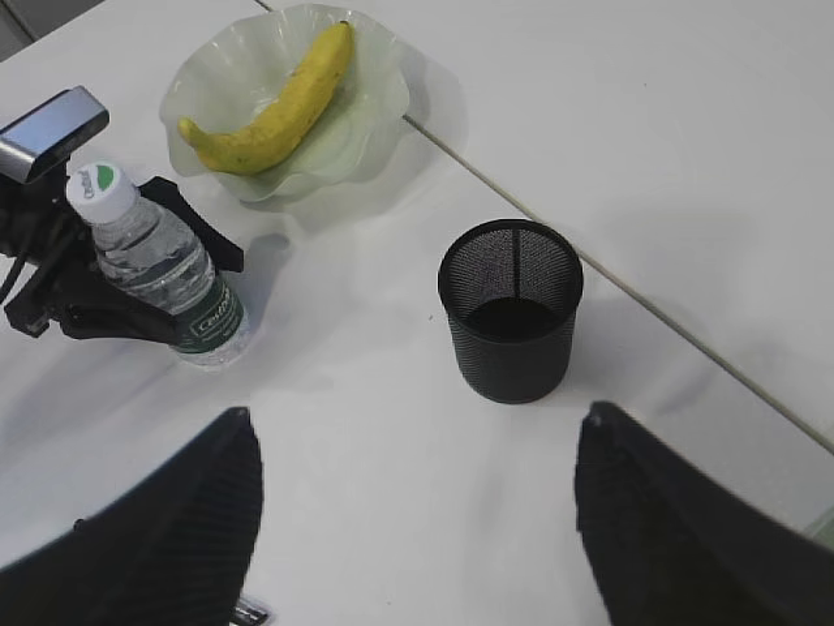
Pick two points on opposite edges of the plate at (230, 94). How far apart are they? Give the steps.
True span ≈ 20.2 cm
Edges: (167, 134), (402, 73)
Span in the image = sqrt((402 - 167)^2 + (134 - 73)^2) = 243 px
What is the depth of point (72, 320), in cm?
39.4
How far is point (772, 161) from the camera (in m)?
0.508
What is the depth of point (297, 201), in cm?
55.9
